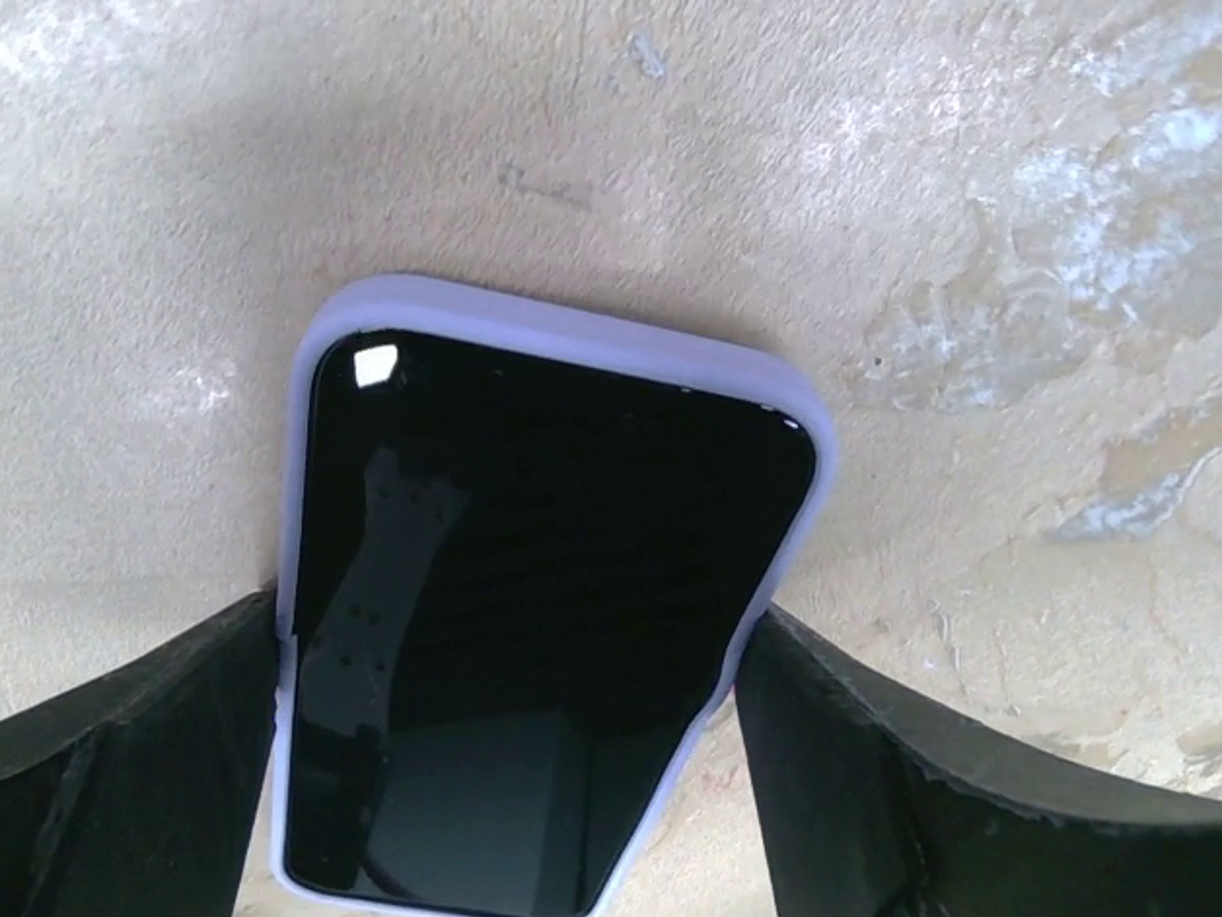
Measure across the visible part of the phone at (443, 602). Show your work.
Real size ~ 7.5 cm
Edge pixels: (281, 570), (735, 661)
Size in pixels = sqrt((735 - 281)**2 + (661 - 570)**2) = 463 px
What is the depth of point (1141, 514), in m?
0.146
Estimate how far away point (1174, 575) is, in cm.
15.5
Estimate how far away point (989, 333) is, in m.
0.122
